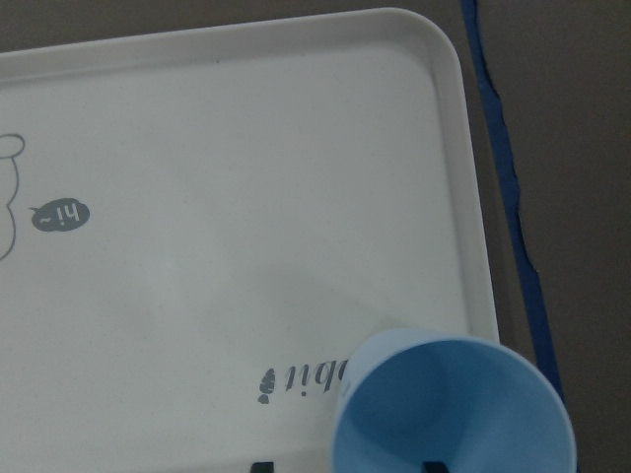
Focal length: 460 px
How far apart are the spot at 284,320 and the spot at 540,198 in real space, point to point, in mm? distance from the spot at 284,320 to the spot at 540,198 is roughly 144 mm
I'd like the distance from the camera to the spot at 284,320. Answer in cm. From where the picture was taken, the spot at 284,320 is about 22.7 cm away.
